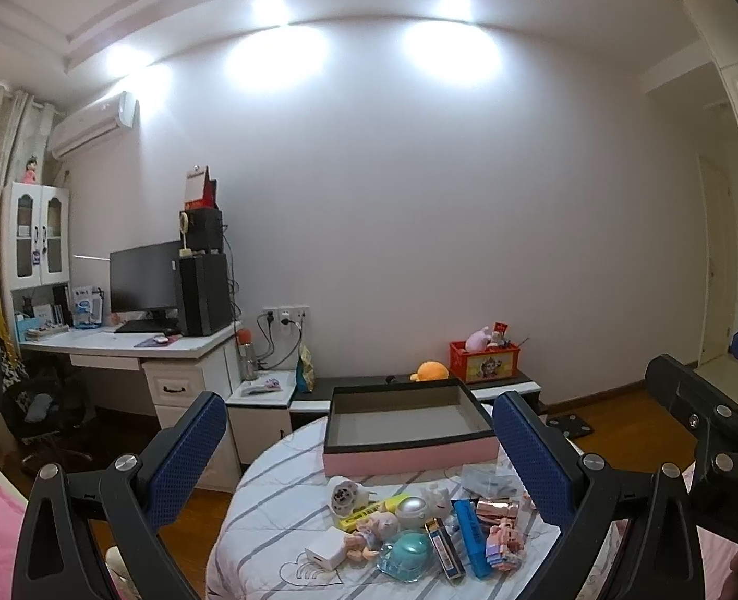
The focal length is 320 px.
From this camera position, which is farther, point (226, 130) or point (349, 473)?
point (226, 130)

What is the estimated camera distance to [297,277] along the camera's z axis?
5.275 ft

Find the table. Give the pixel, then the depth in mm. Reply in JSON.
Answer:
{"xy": [271, 557], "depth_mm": 270}

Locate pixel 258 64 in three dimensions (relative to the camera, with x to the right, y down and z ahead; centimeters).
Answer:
(-63.3, -139.0, 144.4)

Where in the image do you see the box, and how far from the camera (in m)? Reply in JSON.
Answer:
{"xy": [407, 458], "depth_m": 0.444}

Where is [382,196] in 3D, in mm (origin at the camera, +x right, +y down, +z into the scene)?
(71, -521, 1575)

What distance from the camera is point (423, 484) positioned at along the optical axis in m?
0.416

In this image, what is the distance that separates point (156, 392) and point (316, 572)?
1.195 metres

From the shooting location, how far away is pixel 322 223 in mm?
1579

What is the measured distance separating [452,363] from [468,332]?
7.61 inches

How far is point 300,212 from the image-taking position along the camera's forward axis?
61.74 inches

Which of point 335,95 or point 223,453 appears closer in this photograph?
point 223,453

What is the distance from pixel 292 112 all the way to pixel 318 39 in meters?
0.558

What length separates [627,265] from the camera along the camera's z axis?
1.682 metres

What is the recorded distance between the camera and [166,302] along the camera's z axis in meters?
1.420

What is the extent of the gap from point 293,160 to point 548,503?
172.1 cm

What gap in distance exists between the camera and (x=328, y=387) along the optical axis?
1.542m

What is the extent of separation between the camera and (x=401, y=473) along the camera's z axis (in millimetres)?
447

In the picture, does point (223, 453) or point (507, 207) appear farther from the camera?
point (507, 207)
